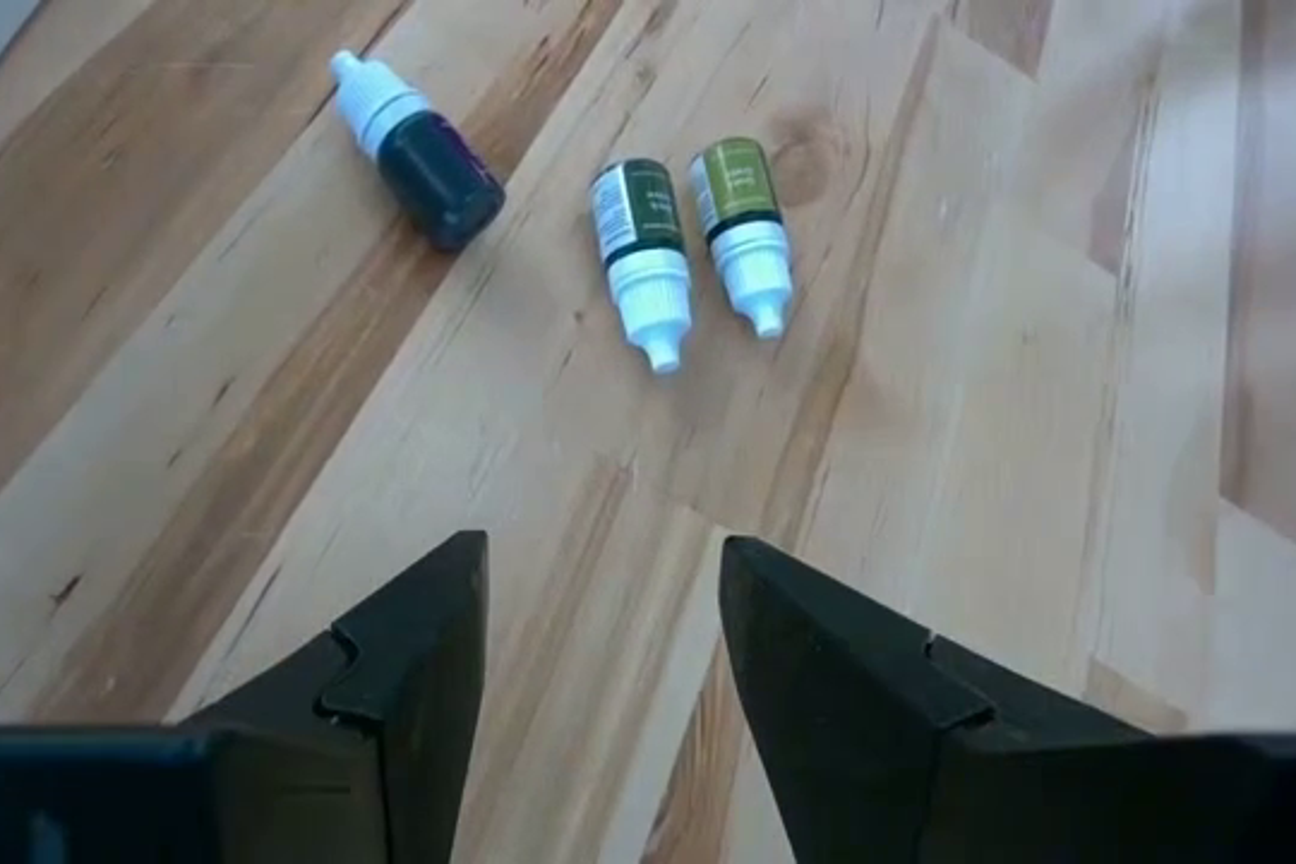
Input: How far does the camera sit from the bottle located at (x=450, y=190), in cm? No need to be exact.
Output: 17 cm
